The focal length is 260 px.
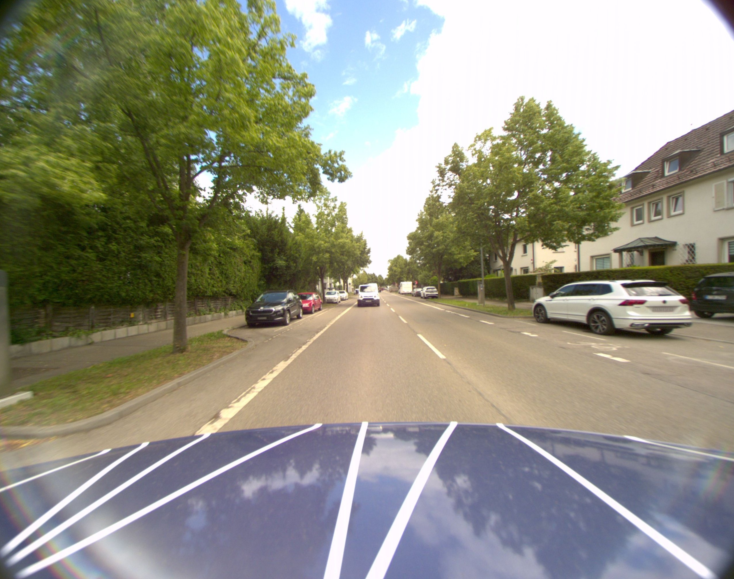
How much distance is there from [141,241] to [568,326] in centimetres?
1619

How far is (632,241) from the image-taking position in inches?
706

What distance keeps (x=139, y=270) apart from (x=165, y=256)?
1.02m

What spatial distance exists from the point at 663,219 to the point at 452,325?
1599cm

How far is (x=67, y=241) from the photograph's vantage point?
6914 millimetres

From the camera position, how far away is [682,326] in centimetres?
690

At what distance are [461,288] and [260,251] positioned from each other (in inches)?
943

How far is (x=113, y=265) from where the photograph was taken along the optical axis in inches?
311

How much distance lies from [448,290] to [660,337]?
30894 millimetres

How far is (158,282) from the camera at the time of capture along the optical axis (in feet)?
31.2

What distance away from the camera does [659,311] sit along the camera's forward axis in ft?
22.9

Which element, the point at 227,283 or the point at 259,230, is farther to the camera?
the point at 259,230

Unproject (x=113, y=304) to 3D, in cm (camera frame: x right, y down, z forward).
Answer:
(-794, 48, 821)

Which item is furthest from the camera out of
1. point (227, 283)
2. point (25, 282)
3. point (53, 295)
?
point (227, 283)

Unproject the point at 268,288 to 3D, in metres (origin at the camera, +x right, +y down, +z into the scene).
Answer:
(-7.25, -0.08, 19.43)

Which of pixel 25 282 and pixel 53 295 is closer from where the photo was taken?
pixel 25 282

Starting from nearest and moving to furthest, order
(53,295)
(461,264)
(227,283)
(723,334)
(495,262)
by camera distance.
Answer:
1. (53,295)
2. (723,334)
3. (227,283)
4. (461,264)
5. (495,262)

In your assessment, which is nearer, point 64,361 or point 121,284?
point 64,361

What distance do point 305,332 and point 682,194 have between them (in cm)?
2183

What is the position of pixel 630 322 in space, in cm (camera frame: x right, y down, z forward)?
(709, 90, 710)

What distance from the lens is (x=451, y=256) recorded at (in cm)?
2655

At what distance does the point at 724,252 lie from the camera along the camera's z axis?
43.5ft

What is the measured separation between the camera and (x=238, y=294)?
50.1 feet
